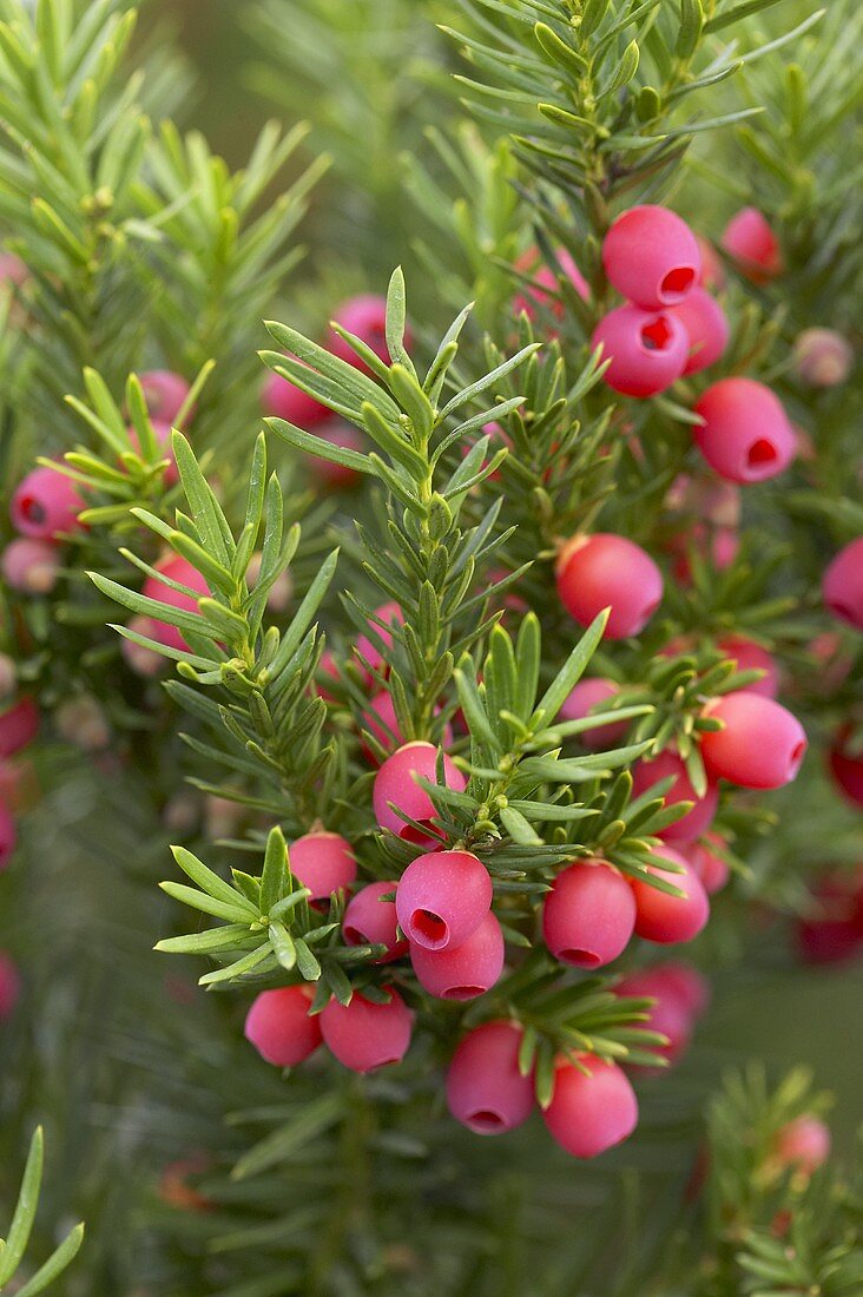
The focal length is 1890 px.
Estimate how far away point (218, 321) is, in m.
0.240
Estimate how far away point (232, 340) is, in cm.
24.6
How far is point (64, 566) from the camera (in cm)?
23.0
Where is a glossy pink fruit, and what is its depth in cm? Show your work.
Position in the image: (489, 1080)
Edges: (489, 1022), (489, 1133)
Apparent span = 1133 - 1022 = 111 px
True span ≈ 1.2 cm
Distance from the camera = focal length × true span / apparent span = 1890 × 1.2 / 111 = 20.4 cm
